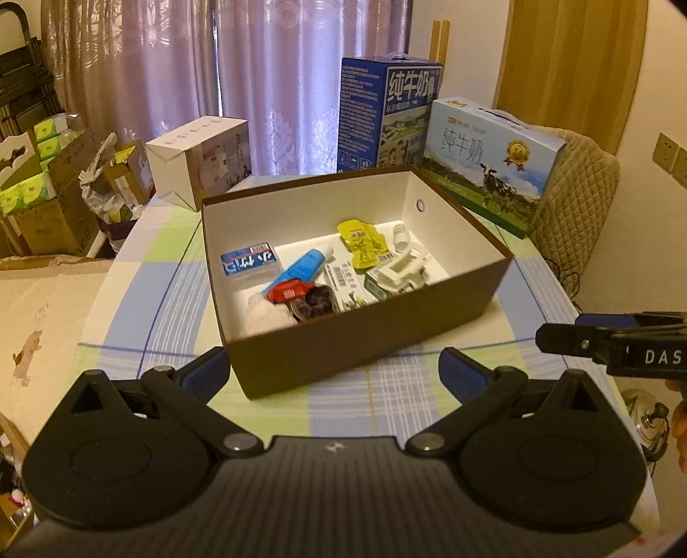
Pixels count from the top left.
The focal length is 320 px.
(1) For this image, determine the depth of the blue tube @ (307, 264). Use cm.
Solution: 44.8
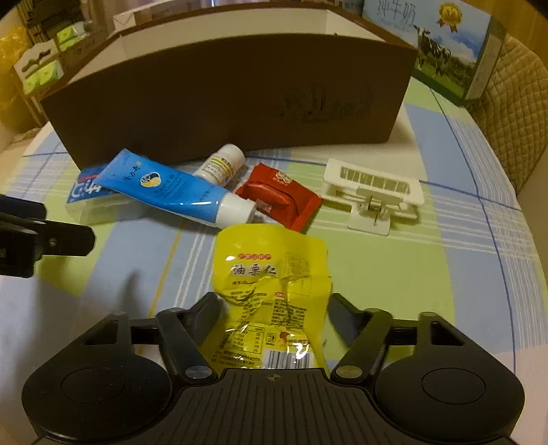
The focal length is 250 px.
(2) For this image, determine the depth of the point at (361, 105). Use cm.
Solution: 20.5
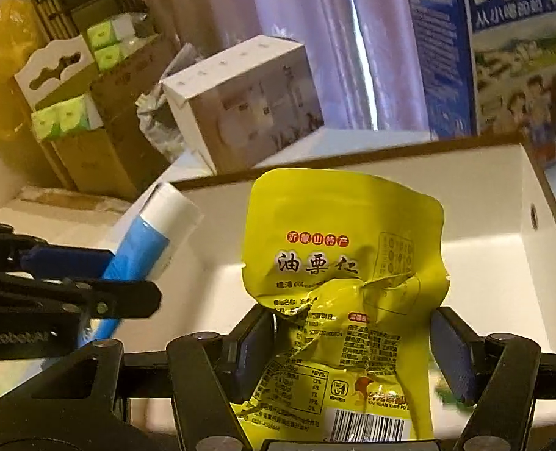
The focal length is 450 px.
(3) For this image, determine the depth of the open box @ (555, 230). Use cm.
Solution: 25.6
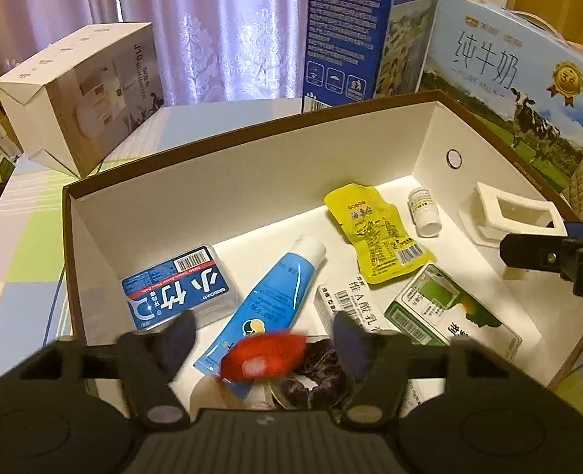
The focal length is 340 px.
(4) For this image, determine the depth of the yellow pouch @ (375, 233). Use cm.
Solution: 29.5
